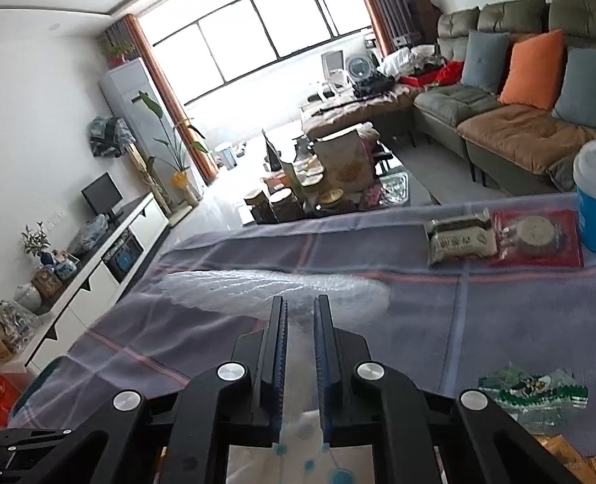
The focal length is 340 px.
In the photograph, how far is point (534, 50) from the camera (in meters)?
1.117

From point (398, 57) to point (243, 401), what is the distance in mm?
3118

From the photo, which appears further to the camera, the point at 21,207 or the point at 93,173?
the point at 93,173

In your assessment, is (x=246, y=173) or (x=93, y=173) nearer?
(x=93, y=173)

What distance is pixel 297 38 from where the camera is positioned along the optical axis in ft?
13.557

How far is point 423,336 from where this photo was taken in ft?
0.733

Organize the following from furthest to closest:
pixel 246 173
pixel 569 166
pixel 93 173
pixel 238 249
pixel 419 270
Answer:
pixel 246 173
pixel 93 173
pixel 569 166
pixel 238 249
pixel 419 270

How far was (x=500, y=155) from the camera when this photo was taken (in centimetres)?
113.3

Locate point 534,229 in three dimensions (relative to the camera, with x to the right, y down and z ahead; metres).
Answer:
(0.201, -0.007, 0.238)

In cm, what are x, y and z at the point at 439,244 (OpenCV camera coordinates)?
(12.4, 0.3, 27.9)

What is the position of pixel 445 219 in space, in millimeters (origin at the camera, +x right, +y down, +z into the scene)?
(140, -20, 299)

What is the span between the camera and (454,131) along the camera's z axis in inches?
61.87

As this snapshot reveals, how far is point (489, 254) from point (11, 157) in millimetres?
2762

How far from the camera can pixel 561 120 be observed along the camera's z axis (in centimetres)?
101.2

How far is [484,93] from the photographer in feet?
5.273

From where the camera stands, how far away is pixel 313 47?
4170 millimetres

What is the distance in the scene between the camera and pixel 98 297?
6.304 feet

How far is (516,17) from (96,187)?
11.027 ft

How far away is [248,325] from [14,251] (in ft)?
7.388

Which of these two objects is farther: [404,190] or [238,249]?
[404,190]

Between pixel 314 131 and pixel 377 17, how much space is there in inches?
78.67

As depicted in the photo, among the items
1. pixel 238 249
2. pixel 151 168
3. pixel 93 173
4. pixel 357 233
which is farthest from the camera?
pixel 151 168

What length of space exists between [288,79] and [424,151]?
117.90 inches
